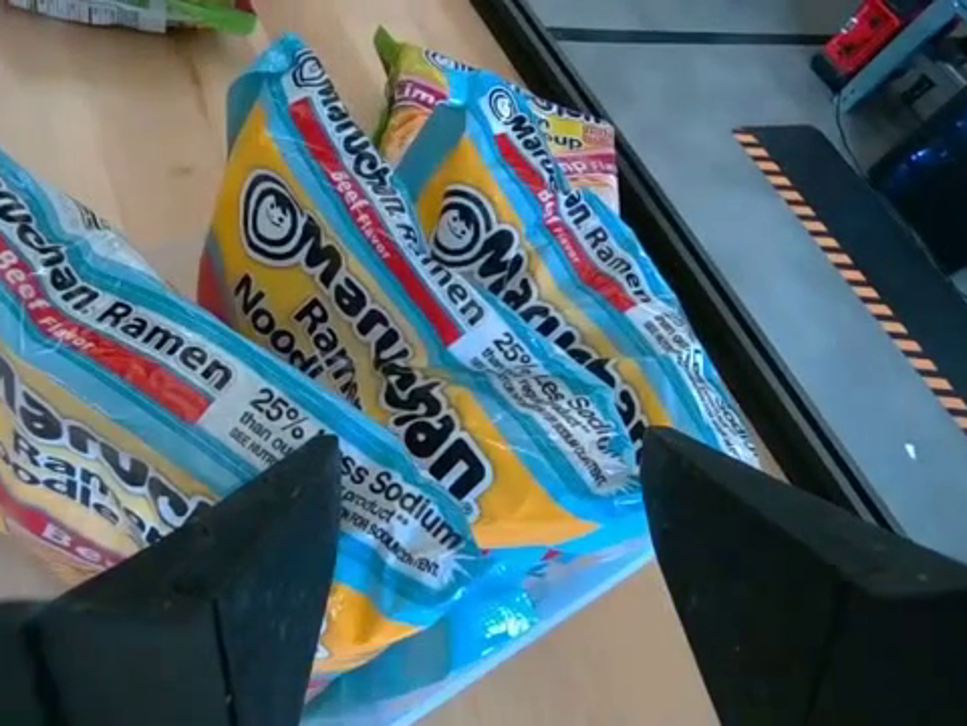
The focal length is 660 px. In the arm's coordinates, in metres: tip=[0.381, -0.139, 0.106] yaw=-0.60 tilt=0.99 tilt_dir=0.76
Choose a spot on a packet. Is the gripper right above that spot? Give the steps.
Packet: pixel (105, 406)
Going straight down, the gripper lands at: (464, 486)
Error right in the image: about -0.061 m
Error up in the image: about 0.007 m
Image right, in the arm's axes = (cos(yaw), sin(yaw)) = (cos(-0.60), sin(-0.60)) = (0.825, -0.565)
Image up, in the arm's axes = (-sin(yaw), cos(yaw)) = (0.565, 0.825)
Move = error right * image right + error up * image up = -0.061 * (0.825, -0.565) + 0.007 * (0.565, 0.825) = (-0.046, 0.040) m
Goal = tip + move = (0.381, -0.139) + (-0.046, 0.040) = (0.335, -0.099) m
Distance to move = sqrt((-0.046)^2 + 0.040^2) = 0.061 m
Lined up (within 0.02 m)? 0.061 >= 0.02, so no
